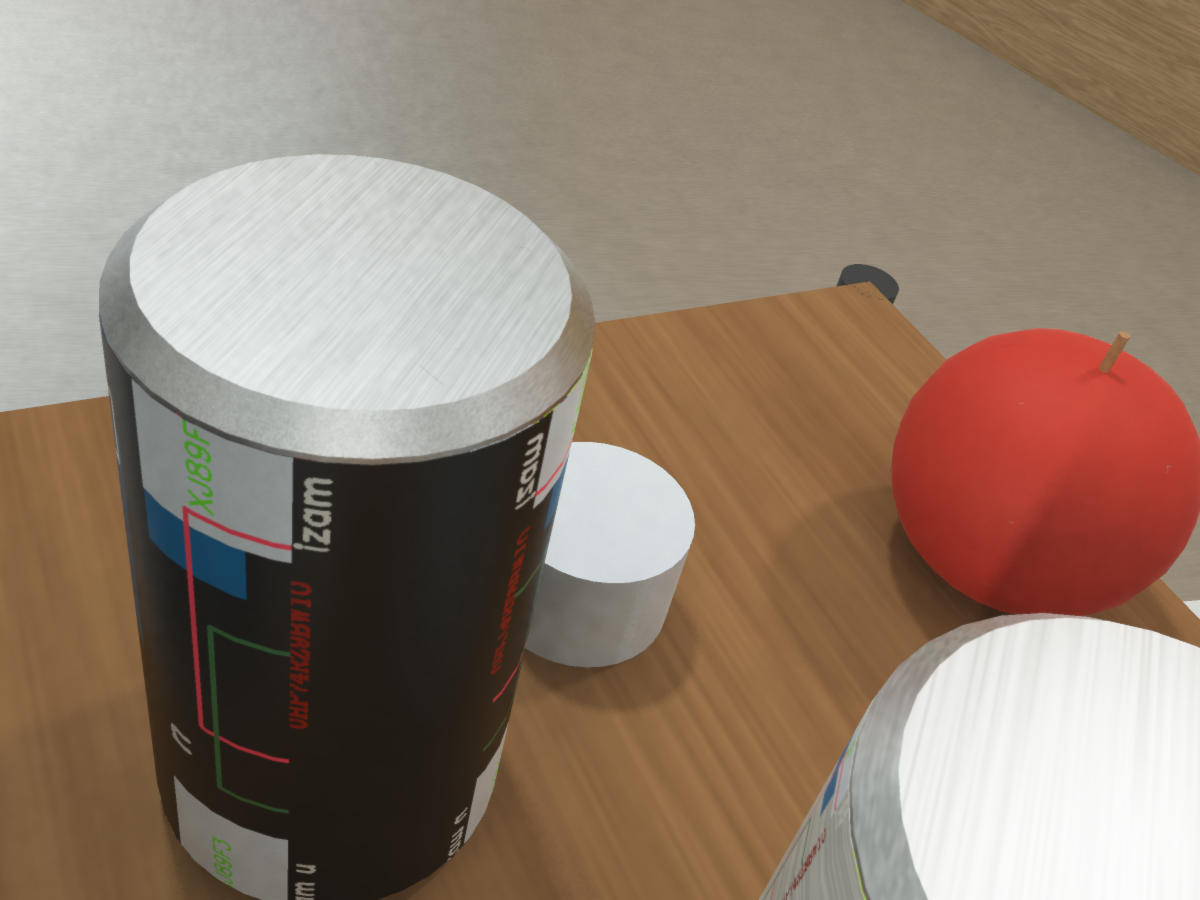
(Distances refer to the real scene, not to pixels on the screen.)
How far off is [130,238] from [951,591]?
0.226 meters

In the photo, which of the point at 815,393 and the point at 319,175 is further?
the point at 815,393

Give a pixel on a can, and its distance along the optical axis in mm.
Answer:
[336, 505], 146 mm

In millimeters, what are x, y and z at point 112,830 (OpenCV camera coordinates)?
(-91, 71, 224)

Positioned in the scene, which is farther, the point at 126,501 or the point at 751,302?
the point at 751,302

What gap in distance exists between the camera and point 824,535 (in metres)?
0.318

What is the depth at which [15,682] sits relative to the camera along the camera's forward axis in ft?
0.797

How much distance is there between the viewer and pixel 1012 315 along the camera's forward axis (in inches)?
93.04

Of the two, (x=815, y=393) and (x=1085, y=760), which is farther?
(x=815, y=393)

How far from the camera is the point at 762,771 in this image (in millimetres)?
260

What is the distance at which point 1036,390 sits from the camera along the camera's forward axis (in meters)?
0.272

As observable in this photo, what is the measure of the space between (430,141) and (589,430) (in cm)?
223.0

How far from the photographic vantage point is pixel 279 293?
154 mm

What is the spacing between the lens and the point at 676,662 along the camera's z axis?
10.93 inches

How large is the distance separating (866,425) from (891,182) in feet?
8.094

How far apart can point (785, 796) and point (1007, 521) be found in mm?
79

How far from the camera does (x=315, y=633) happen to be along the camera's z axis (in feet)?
0.531

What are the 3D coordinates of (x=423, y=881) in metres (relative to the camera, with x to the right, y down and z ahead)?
(-0.034, 0.082, 0.228)
